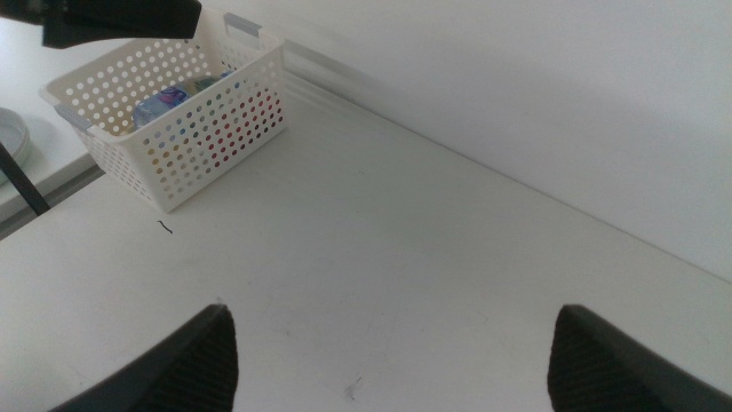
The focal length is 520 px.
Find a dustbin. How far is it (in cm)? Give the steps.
Position in the image: (206, 126)
Edge pixels: (94, 158), (269, 33)
Size in pixels = √((269 - 94)² + (158 - 33)²) = 215 px
True size ≈ 28.3 cm
Depth = focal length × true size / size in pixels = 520 × 28.3 / 215 = 68.4 cm
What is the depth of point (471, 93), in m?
0.670
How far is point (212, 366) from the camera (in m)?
0.102
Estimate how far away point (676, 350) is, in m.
0.538
